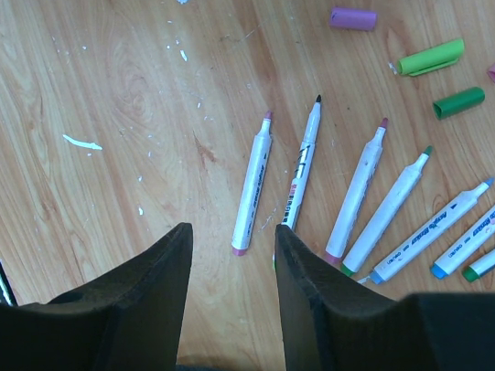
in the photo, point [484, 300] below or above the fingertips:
below
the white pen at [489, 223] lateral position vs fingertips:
right 18 centimeters
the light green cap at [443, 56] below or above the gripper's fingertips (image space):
above
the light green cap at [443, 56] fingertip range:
20 centimeters
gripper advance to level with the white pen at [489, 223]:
6 centimeters
